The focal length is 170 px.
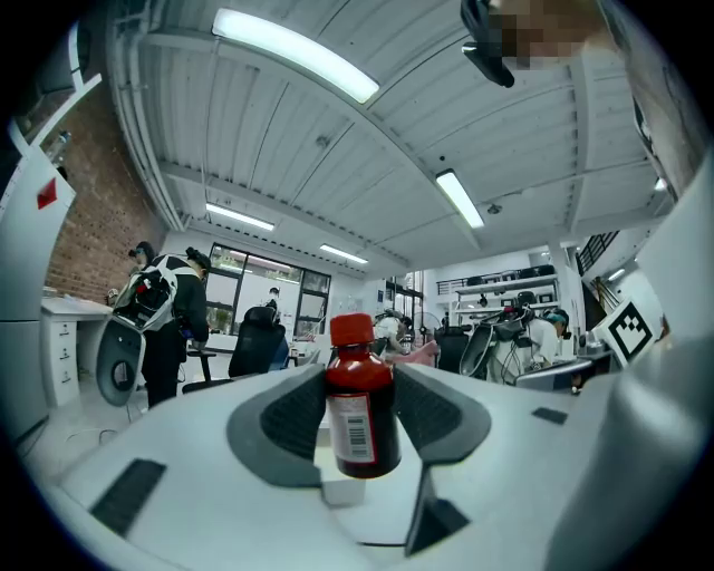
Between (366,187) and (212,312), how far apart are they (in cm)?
413.8

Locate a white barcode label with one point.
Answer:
(355, 429)

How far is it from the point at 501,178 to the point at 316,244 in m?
3.800

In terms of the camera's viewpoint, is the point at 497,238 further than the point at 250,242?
No

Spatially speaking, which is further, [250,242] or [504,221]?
[250,242]

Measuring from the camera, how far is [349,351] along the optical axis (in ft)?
0.313

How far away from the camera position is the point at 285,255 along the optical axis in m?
4.280

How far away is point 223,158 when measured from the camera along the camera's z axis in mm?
1559

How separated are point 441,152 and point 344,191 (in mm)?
1371

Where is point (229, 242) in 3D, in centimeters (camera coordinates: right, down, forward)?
(-310.0, -98.8, 341.7)

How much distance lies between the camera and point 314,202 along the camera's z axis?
8.260ft

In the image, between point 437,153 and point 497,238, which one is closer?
point 437,153

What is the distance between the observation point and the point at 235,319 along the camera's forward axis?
342.8 cm

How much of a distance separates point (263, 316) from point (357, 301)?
4039 millimetres

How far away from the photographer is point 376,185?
2.092 meters

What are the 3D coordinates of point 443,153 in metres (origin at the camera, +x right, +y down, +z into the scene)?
(0.932, -1.422, 1.443)

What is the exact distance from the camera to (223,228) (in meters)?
3.225

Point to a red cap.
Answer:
(351, 329)

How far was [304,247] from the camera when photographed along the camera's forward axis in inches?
163.87
